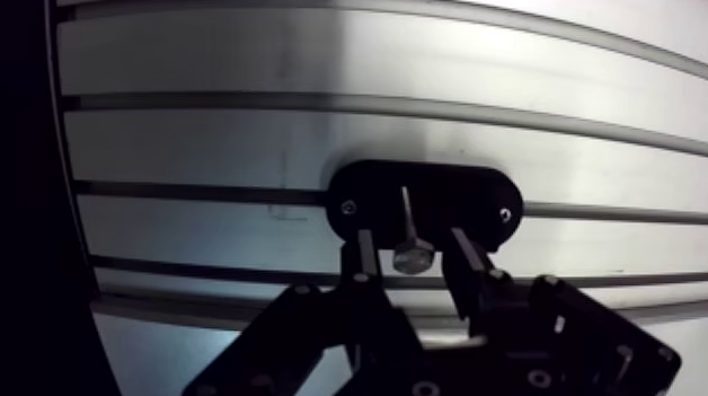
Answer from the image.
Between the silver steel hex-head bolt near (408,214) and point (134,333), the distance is 18.5 cm.
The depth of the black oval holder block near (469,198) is 21.3 cm.
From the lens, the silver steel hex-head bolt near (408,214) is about 19.6 cm away.
